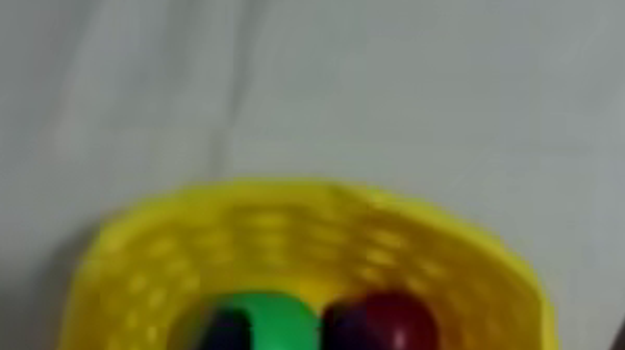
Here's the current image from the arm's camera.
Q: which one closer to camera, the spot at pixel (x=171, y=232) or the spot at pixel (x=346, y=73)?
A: The spot at pixel (x=171, y=232).
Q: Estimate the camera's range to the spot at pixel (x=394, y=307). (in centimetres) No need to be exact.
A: 39 cm.
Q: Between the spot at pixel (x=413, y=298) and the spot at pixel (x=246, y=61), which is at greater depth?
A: The spot at pixel (x=246, y=61).
